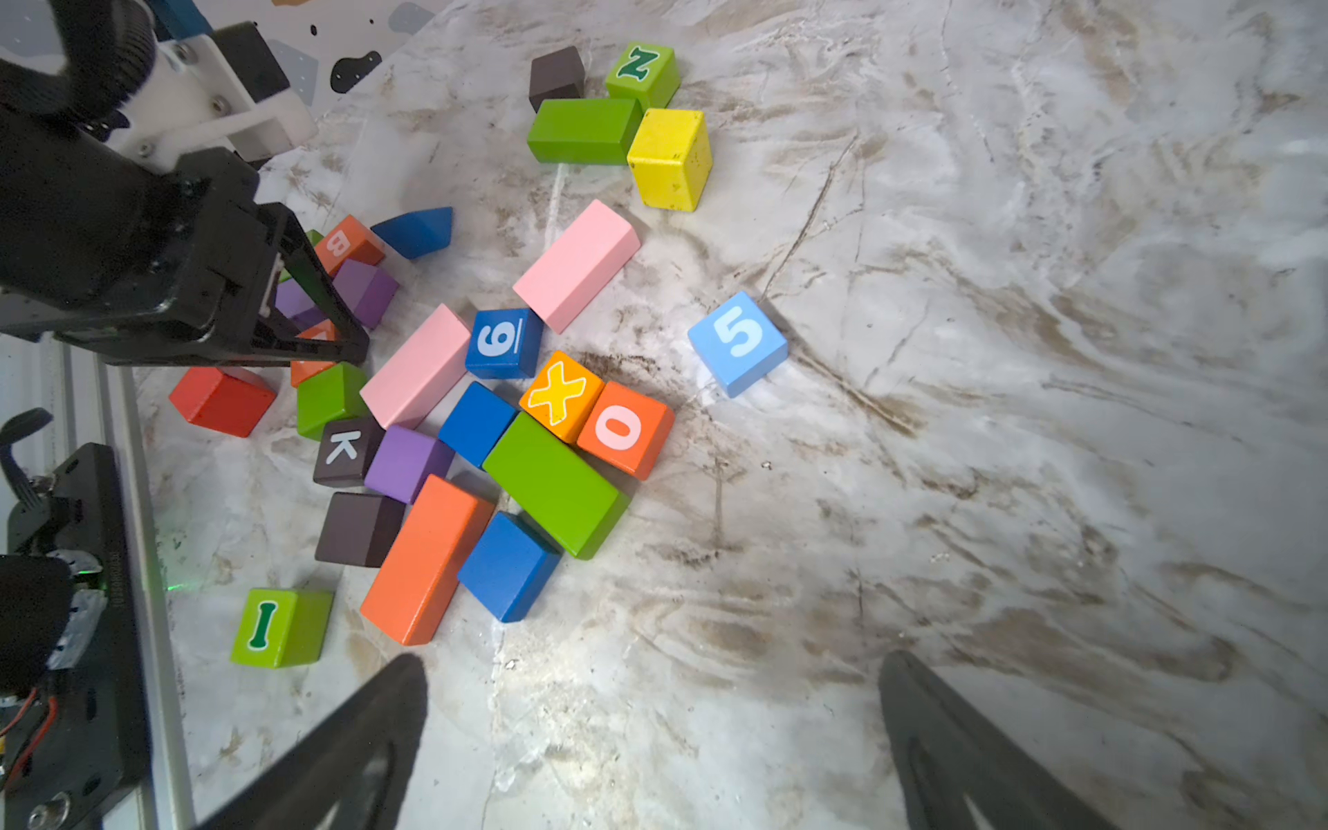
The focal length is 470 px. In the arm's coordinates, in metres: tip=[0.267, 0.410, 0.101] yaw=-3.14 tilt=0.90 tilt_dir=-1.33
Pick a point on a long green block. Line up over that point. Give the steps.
Long green block: pixel (550, 482)
Where the gripper would land: (720, 655)
Offset right in the picture ≈ -0.063 m
Offset up in the picture ≈ 0.059 m
Picture right, in the arm's axes = (cos(yaw), sin(yaw)) = (cos(-3.14), sin(-3.14)) = (-1.000, -0.002)
Picture up, in the arm's axes = (-sin(yaw), cos(yaw)) = (0.002, -1.000)
Move = offset right · picture right + offset up · picture up = -0.063 · (-1.000, -0.002) + 0.059 · (0.002, -1.000) = (0.063, -0.059) m
Goal = tip + move = (0.267, 0.410) + (0.063, -0.059) = (0.330, 0.351) m
Distance to move = √(0.063² + (-0.059)²) = 0.086 m
Already lined up (within 0.02 m)? 0.086 ≥ 0.02, so no
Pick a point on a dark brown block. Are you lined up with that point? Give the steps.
Dark brown block: pixel (362, 523)
Where the gripper would land: (720, 655)
Offset right in the picture ≈ -0.155 m
Offset up in the picture ≈ 0.047 m
Picture right, in the arm's axes = (cos(yaw), sin(yaw)) = (cos(-3.14), sin(-3.14)) = (-1.000, -0.002)
Picture up, in the arm's axes = (-sin(yaw), cos(yaw)) = (0.002, -1.000)
Move = offset right · picture right + offset up · picture up = -0.155 · (-1.000, -0.002) + 0.047 · (0.002, -1.000) = (0.155, -0.047) m
Goal = tip + move = (0.267, 0.410) + (0.155, -0.047) = (0.422, 0.363) m
Distance to move = √(0.155² + (-0.047)²) = 0.162 m
Lined up (within 0.02 m)? 0.162 ≥ 0.02, so no
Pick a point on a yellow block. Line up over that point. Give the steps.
Yellow block: pixel (671, 162)
Where the gripper would land: (720, 655)
Offset right in the picture ≈ -0.008 m
Offset up in the picture ≈ 0.186 m
Picture right, in the arm's axes = (cos(yaw), sin(yaw)) = (cos(-3.14), sin(-3.14)) = (-1.000, -0.002)
Picture up, in the arm's axes = (-sin(yaw), cos(yaw)) = (0.002, -1.000)
Move = offset right · picture right + offset up · picture up = -0.008 · (-1.000, -0.002) + 0.186 · (0.002, -1.000) = (0.008, -0.186) m
Goal = tip + move = (0.267, 0.410) + (0.008, -0.186) = (0.275, 0.224) m
Distance to move = √(0.008² + (-0.186)²) = 0.186 m
Already lined up (within 0.02 m)? 0.186 ≥ 0.02, so no
